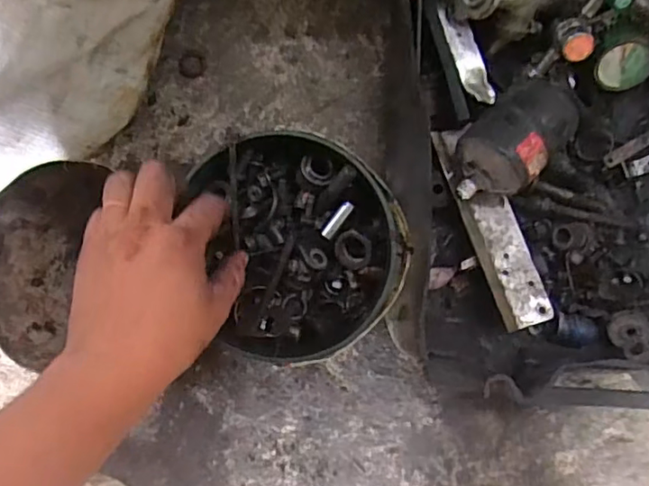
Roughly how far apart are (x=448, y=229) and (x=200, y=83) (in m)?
0.311

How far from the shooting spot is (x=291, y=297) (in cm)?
48.8

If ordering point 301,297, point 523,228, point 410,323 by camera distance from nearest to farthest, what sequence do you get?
1. point 301,297
2. point 410,323
3. point 523,228

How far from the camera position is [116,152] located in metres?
0.641

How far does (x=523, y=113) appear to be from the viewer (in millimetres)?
525

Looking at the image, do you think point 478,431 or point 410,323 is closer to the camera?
point 410,323

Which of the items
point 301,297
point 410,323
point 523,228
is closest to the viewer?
point 301,297

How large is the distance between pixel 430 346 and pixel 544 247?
0.486 ft

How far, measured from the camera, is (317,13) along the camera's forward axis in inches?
24.70

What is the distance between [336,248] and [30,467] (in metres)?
0.268

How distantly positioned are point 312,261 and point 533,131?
230 millimetres

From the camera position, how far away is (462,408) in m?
0.624

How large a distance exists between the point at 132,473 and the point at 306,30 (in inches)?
20.81

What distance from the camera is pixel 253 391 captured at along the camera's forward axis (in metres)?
0.634

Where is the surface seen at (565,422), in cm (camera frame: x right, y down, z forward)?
(24.7, 18.5, 61.8)

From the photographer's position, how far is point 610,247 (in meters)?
0.591

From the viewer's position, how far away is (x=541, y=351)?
0.598m

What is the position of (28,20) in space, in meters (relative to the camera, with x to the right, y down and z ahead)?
(-0.224, -0.169, 0.424)

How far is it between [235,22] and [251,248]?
0.300 metres

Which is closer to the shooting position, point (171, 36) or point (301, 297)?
point (301, 297)

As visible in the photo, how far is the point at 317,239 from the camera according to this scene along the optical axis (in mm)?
465

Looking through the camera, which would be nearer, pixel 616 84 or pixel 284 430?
pixel 616 84

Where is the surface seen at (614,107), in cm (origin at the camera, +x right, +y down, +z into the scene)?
(28.3, -13.3, 59.2)
